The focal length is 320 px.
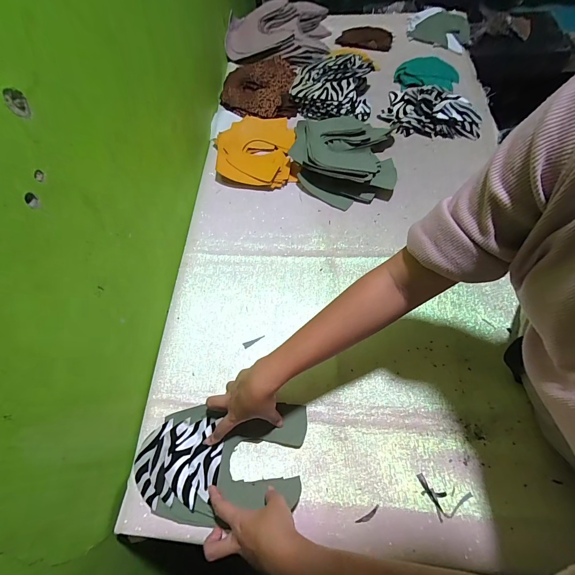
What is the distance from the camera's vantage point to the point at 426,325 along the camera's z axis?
0.505m

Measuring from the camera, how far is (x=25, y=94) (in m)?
0.275

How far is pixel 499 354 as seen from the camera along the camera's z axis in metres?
0.479

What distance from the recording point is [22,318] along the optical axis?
0.928ft

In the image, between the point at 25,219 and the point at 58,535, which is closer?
the point at 25,219

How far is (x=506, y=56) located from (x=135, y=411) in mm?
1357

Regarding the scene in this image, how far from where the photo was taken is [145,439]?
454 millimetres

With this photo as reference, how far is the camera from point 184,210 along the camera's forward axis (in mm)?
592

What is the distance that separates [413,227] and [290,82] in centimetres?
59.3

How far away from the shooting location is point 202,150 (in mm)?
661

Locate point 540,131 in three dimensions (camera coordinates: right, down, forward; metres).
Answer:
(0.174, -0.107, 0.219)

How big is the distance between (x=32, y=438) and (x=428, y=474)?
45.1cm

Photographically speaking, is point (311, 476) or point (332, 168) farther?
point (332, 168)

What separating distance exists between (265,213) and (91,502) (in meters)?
0.500

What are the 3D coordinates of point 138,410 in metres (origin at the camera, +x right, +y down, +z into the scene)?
(-0.216, 0.179, 0.464)

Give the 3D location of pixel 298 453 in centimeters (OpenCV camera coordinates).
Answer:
(1.5, 22.8, 43.9)

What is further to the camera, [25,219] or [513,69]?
[513,69]

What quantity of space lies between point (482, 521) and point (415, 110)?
0.716 meters

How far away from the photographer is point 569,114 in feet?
0.671

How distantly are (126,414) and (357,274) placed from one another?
0.410m

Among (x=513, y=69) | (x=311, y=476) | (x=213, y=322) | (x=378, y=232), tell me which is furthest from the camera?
(x=513, y=69)

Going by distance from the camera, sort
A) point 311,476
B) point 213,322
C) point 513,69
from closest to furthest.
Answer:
1. point 311,476
2. point 213,322
3. point 513,69

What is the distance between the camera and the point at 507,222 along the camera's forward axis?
10.16 inches
